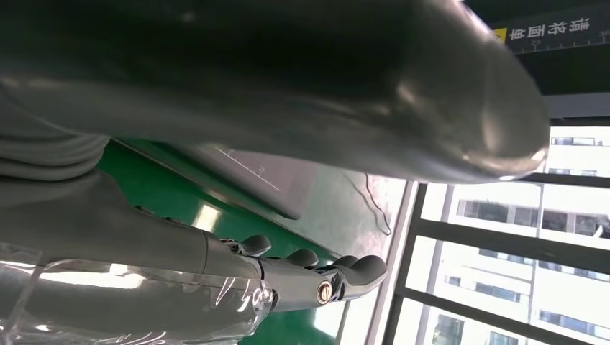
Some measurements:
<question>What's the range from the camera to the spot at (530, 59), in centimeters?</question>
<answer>~30.4 centimeters.</answer>
